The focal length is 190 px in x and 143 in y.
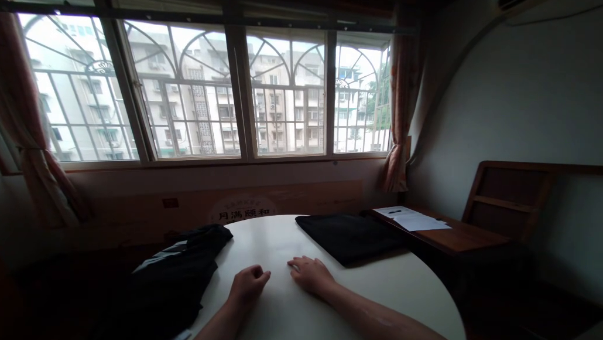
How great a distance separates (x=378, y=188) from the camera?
1.998m

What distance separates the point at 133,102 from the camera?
3.998 feet

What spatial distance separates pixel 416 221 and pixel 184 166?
1.848 metres

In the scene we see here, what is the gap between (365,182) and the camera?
6.781 ft

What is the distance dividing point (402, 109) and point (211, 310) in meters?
2.044

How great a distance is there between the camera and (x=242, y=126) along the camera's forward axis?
58.34 inches

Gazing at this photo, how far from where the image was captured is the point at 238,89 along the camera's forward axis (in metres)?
1.427

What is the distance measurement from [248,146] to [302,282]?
4.431ft

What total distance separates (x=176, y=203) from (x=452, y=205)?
217.9cm

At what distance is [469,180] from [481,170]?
0.389ft

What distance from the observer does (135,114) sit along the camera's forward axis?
1227 mm

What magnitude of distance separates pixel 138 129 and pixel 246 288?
1.519 m

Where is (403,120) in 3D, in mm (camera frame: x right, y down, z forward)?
(886, -572, 1757)

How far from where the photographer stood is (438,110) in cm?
164.8

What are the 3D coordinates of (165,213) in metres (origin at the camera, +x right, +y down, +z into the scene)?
(-1.086, 0.460, 1.394)

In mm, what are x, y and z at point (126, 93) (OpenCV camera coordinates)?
(-1158, -672, 1216)

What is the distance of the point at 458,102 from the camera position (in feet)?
4.863

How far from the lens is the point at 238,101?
1.447m
